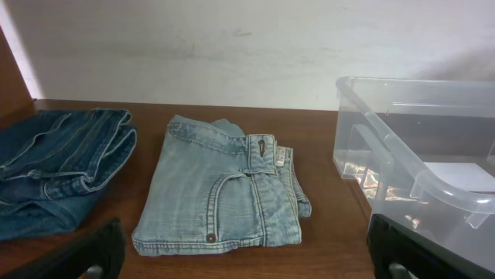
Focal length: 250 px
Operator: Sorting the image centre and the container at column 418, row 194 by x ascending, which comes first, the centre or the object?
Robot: the centre
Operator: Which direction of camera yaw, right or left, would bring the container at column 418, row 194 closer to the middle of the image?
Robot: right
